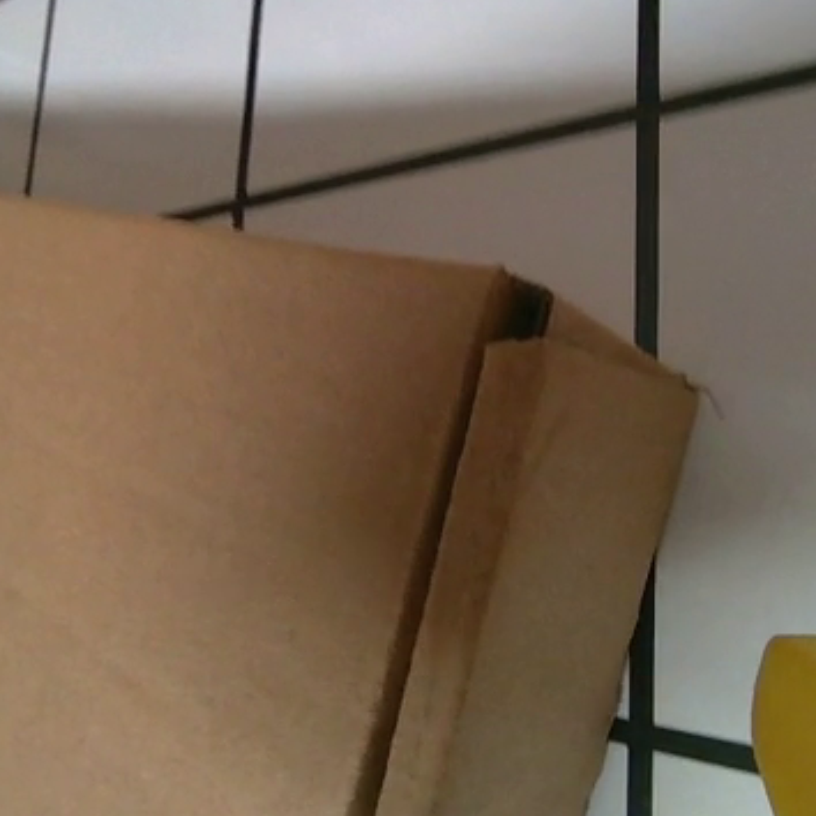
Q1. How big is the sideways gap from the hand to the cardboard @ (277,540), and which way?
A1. Left by 0.010 m

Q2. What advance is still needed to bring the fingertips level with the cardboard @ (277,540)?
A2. Roughly 0.028 m

